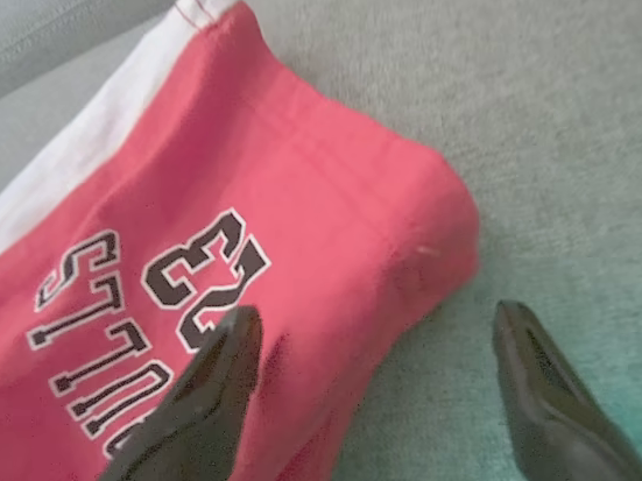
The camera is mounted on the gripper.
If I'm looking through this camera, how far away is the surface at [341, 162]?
5.6in

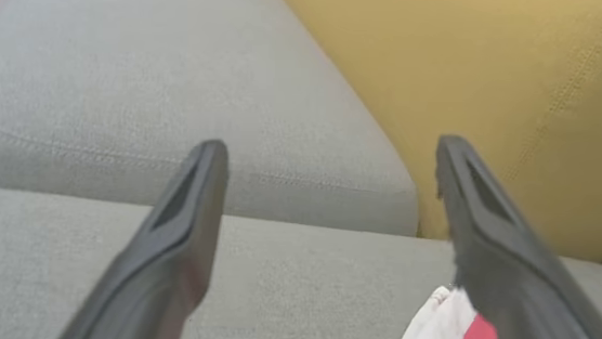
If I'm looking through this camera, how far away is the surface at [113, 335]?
2.7in

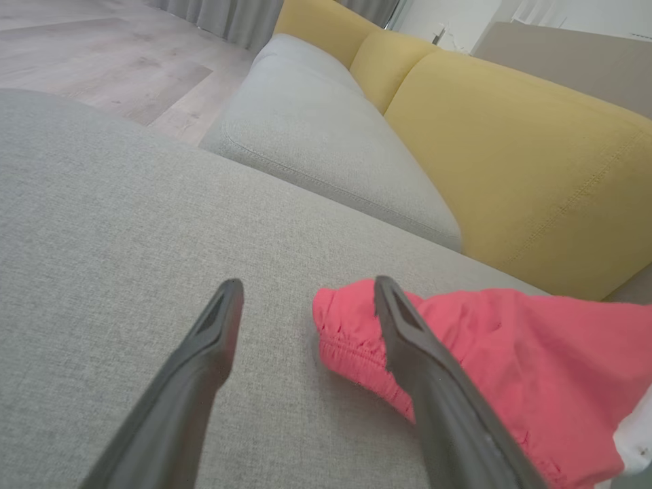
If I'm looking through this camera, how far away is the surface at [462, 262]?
18.5in

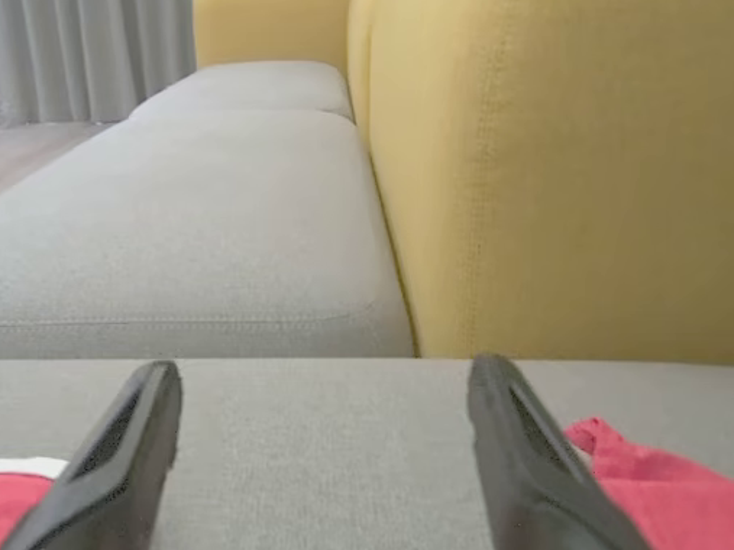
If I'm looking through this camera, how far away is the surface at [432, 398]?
16.6in

